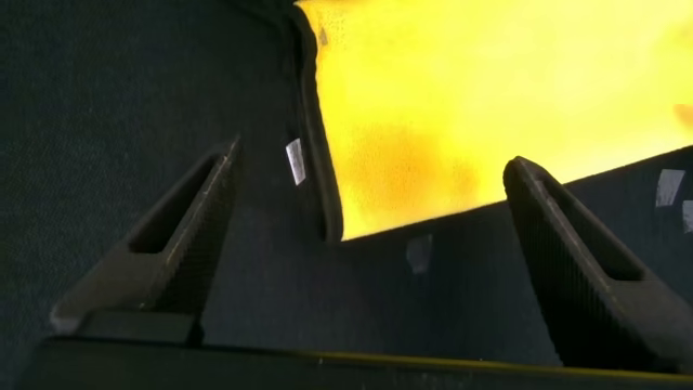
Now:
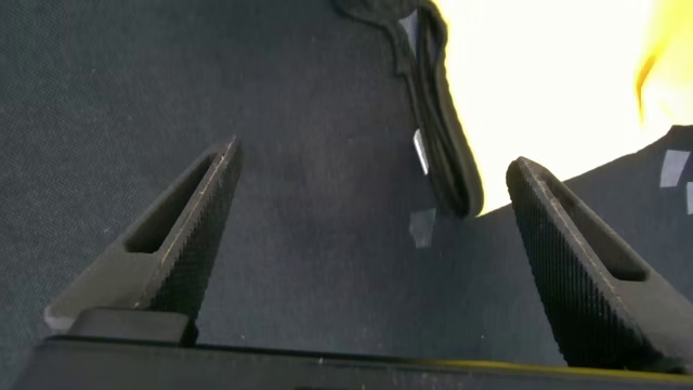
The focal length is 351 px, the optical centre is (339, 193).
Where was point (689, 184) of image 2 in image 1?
[684, 203]
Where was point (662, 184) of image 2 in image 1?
[658, 203]
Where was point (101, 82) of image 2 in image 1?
[98, 121]
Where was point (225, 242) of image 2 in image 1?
[223, 273]
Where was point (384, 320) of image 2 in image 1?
[382, 345]
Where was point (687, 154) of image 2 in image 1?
[682, 173]
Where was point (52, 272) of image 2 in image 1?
[52, 307]
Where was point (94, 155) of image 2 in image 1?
[92, 192]
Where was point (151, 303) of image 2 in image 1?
on the gripper
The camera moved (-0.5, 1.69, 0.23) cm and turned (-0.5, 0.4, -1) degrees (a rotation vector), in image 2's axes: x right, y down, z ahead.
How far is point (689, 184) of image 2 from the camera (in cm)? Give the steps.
Match in image 1: (684, 203)
Lens distortion: small
Corrected for the turn = (684, 203) rotated by (0.5, -0.4, 1) degrees = (679, 206)
Disparity in y = 206 − 184 = 22 px
Pixels from centre = 206 − 193 = 13 px
Depth = (focal length × move down − pixels from centre × move ahead) ÷ disparity = (351 × 1.69 − 13 × 0.23) ÷ 22 = (593.19 − 2.99) ÷ 22 = 590.2 ÷ 22 = 26.8 cm
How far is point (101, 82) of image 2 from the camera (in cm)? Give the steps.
Match in image 1: (98, 121)
Lens distortion: small
Corrected for the turn = (98, 121) rotated by (0.5, -0.4, 1) degrees = (95, 113)
Disparity in y = 113 − 82 = 31 px
Pixels from centre = 113 − 193 = -80 px
Depth = (focal length × move down − pixels from centre × move ahead) ÷ disparity = (351 × 1.69 − (-80) × 0.23) ÷ 31 = (593.19 − (-18.4)) ÷ 31 = 611.59 ÷ 31 = 19.7 cm
